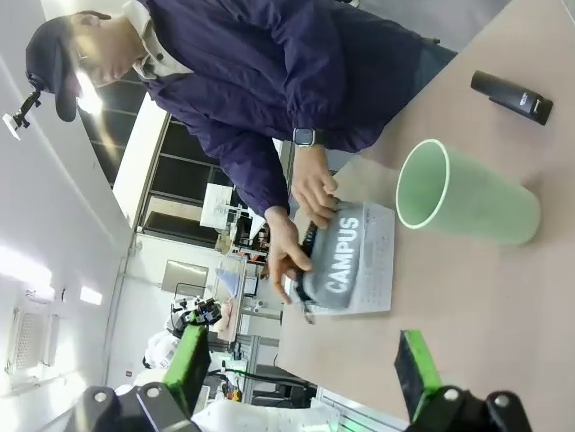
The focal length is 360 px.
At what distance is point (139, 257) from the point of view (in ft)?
18.668

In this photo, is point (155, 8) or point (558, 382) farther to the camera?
point (155, 8)

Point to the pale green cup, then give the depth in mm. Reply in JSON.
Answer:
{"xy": [465, 202], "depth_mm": 290}

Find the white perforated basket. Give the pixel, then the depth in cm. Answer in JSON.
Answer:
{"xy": [386, 267], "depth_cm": 65.8}

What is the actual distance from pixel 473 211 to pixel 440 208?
38 mm

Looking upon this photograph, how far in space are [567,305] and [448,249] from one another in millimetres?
261

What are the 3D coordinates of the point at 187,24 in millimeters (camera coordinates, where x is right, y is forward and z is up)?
(-205, 669, 400)

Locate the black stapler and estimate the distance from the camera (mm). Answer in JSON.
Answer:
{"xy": [511, 97], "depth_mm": 355}

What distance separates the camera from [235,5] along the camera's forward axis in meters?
0.605

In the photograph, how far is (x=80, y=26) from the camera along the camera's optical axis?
619 millimetres

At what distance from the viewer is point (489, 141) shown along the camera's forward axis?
46.5cm

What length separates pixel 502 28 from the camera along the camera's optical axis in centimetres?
42.6

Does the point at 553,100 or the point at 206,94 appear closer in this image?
the point at 553,100

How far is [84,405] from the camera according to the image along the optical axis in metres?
0.081

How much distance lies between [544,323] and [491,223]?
0.143m

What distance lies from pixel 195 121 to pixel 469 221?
75.9 cm

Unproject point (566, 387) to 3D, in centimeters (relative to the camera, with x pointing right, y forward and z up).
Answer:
(29.1, 26.4, -17.2)

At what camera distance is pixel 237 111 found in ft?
2.705

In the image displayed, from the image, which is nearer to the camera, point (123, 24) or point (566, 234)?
point (566, 234)

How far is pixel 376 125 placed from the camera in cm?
81.8
